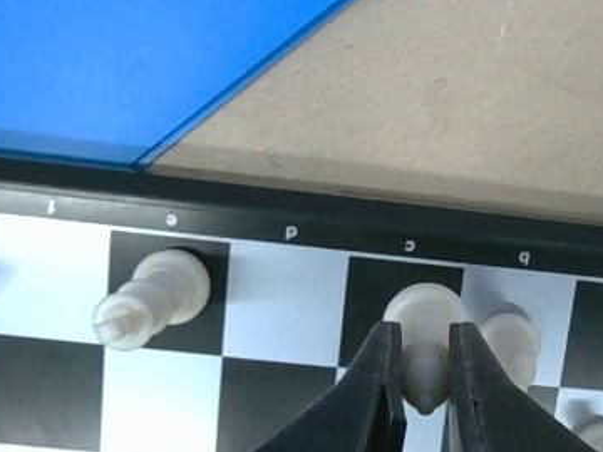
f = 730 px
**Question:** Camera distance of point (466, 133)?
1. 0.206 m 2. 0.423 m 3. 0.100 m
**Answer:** 1.

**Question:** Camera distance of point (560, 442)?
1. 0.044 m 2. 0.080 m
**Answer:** 2.

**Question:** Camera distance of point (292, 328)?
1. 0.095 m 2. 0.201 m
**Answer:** 2.

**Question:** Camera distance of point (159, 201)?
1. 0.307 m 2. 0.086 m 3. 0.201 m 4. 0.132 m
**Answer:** 3.

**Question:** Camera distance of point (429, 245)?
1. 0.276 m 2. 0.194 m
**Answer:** 2.

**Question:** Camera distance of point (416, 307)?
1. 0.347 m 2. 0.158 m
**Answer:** 2.

